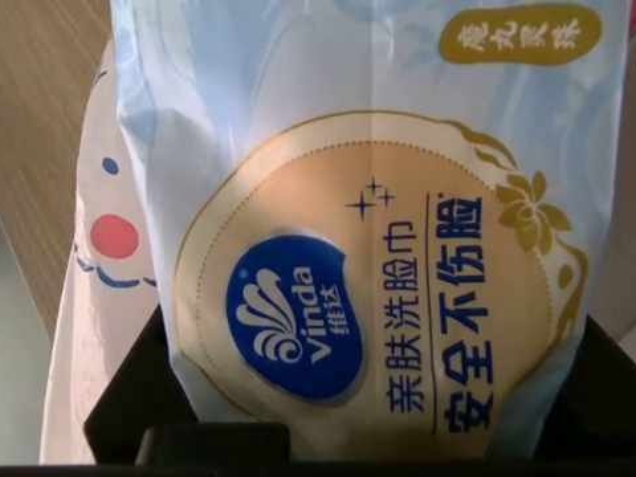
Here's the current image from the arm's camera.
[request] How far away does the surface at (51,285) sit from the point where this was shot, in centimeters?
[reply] ~24.5 cm.
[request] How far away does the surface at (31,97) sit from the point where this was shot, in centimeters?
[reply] ~30.6 cm.
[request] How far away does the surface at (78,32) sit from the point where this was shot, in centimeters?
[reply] ~31.4 cm.
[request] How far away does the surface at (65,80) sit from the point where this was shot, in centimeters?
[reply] ~30.1 cm.
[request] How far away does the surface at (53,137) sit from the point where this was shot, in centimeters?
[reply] ~28.5 cm.
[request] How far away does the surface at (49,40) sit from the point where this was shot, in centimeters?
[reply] ~32.2 cm.
